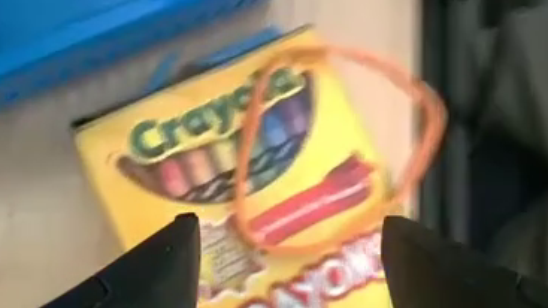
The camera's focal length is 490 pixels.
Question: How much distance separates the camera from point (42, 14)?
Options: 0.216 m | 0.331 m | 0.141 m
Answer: 0.141 m

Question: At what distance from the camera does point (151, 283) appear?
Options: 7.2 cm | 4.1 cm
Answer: 7.2 cm

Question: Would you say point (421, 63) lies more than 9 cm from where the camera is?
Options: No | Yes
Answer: Yes

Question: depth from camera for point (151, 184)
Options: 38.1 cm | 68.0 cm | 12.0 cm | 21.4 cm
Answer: 12.0 cm

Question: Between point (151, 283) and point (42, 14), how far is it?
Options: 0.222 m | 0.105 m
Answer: 0.105 m

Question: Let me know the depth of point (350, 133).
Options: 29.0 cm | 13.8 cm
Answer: 13.8 cm

